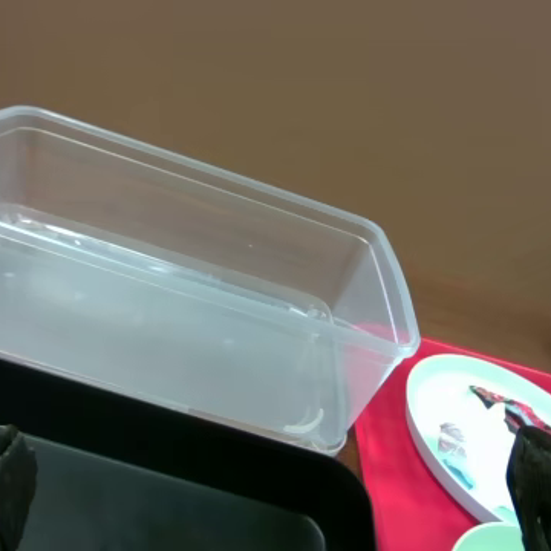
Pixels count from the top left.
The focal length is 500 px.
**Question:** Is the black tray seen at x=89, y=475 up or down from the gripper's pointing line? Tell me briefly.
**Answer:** It's down in the gripper's frame.

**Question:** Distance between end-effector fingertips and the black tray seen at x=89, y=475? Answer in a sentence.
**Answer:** From the end effector fingertips to the black tray seen at x=89, y=475 it is 20.2 centimetres.

